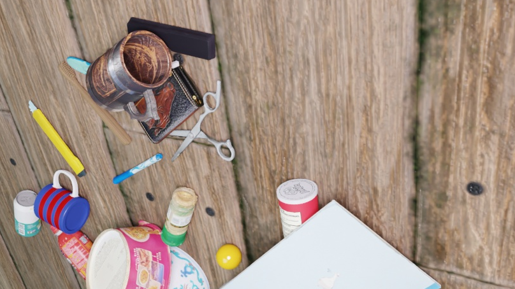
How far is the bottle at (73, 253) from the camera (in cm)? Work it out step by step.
Edge pixels: (50, 228), (85, 273)
True span ≈ 11.7 cm
Span in pixels = √((85 − 50)² + (273 − 228)²) = 57 px
Focal length ≈ 580 px
Depth = focal length × true span ÷ span in pixels = 580 × 11.7 ÷ 57 = 119.1 cm
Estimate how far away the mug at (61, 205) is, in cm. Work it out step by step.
Edge pixels: (41, 188), (87, 219)
True span ≈ 10.5 cm
Span in pixels = √((87 − 41)² + (219 − 188)²) = 55 px
Depth = focal length × true span ÷ span in pixels = 580 × 10.5 ÷ 55 = 110.7 cm
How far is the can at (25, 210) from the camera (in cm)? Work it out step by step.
Edge pixels: (23, 190), (29, 237)
True span ≈ 10.0 cm
Span in pixels = √((29 − 23)² + (237 − 190)²) = 47 px
Depth = focal length × true span ÷ span in pixels = 580 × 10.0 ÷ 47 = 123.4 cm
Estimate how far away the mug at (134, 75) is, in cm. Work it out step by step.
Edge pixels: (93, 100), (165, 43)
True span ≈ 12.2 cm
Span in pixels = √((165 − 93)² + (100 − 43)²) = 92 px
Depth = focal length × true span ÷ span in pixels = 580 × 12.2 ÷ 92 = 76.9 cm
